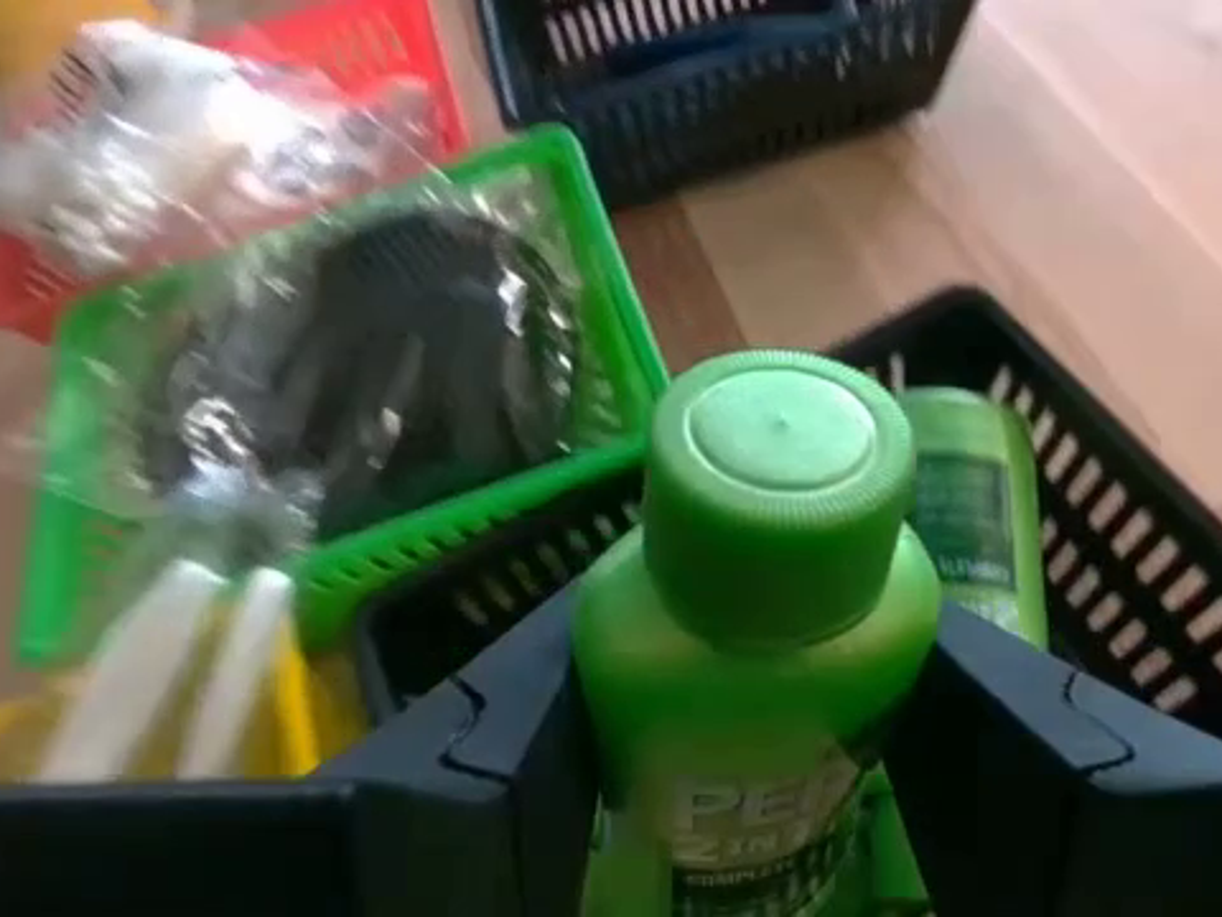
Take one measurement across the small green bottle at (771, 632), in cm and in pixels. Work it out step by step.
Real span ≈ 3.5 cm
Opposite edges: (574, 632), (935, 632)
Span in pixels = 935 − 574 = 361 px
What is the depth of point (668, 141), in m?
0.269
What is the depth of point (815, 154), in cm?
29.2
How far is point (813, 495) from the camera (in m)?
0.063
